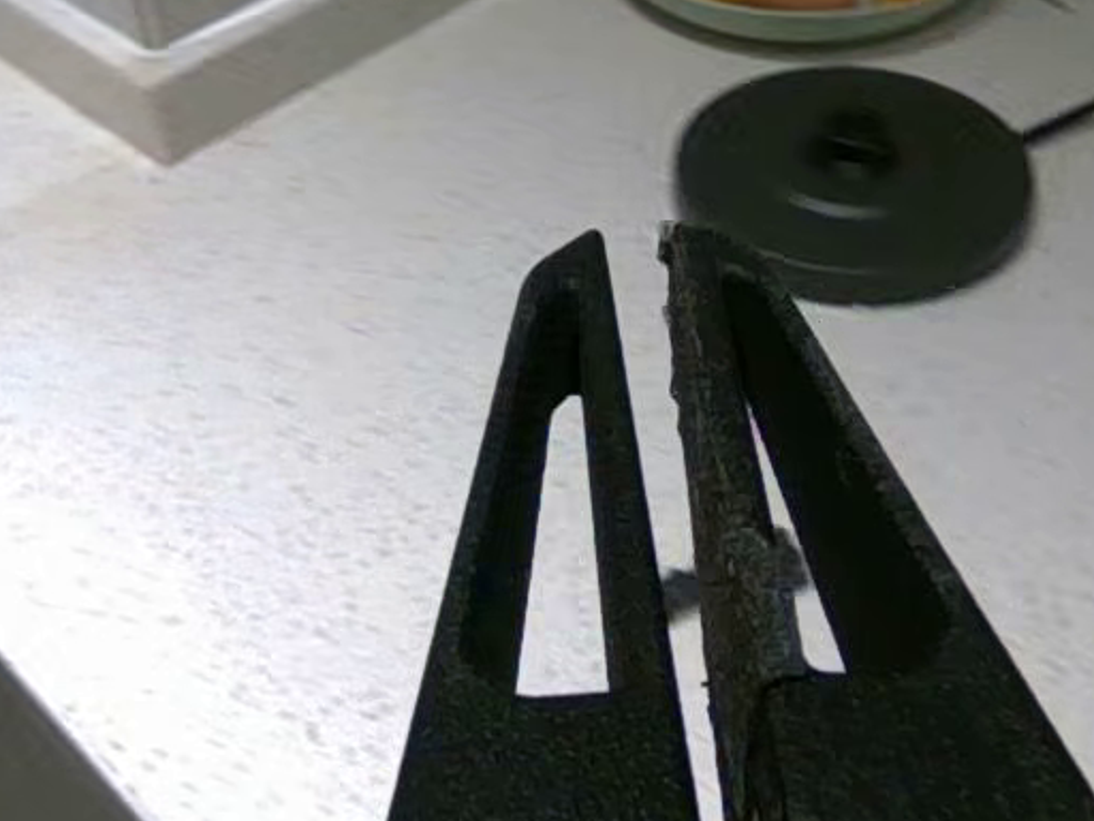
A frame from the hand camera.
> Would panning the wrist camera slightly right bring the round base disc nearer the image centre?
yes
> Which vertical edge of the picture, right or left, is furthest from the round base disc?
left
